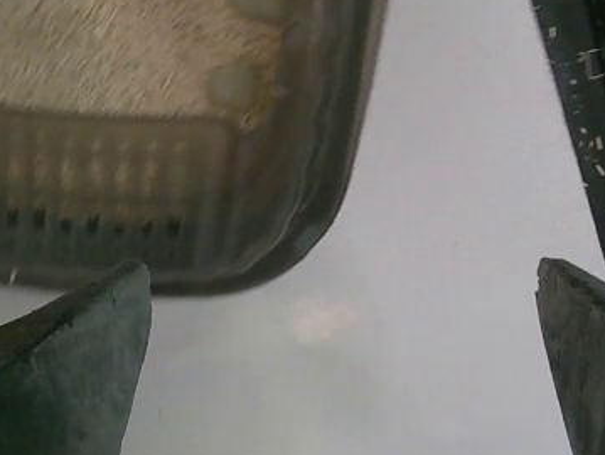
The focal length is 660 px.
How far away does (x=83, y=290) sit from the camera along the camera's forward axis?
131 mm

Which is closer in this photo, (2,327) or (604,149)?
(2,327)

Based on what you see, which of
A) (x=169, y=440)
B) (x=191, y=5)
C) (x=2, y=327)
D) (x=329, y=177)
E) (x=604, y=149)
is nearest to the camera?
(x=2, y=327)

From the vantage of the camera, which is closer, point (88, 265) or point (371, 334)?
point (88, 265)

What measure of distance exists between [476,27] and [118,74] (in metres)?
0.149

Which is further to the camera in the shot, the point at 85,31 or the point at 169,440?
the point at 169,440

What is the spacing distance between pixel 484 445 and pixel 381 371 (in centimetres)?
7.2

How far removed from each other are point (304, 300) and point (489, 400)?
11.1 centimetres

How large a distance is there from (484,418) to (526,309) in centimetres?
6.8

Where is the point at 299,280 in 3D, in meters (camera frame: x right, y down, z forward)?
(-0.001, 0.026, 0.325)

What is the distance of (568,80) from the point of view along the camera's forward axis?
0.894 feet

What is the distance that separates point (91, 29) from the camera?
0.863 ft

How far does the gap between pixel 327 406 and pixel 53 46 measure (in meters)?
0.220

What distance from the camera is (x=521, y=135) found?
283 mm

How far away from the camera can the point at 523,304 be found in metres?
0.316

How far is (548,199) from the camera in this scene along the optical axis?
294 millimetres

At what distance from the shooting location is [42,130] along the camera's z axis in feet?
0.774

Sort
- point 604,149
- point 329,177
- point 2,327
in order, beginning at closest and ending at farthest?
point 2,327, point 329,177, point 604,149

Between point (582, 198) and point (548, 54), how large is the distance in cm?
6.8

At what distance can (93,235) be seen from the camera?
24.5cm

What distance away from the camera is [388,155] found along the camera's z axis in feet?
0.967

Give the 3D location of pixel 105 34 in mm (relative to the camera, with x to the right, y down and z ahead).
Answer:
(-78, -77, 263)

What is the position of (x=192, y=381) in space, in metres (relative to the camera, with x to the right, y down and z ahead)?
(-0.057, 0.081, 0.355)
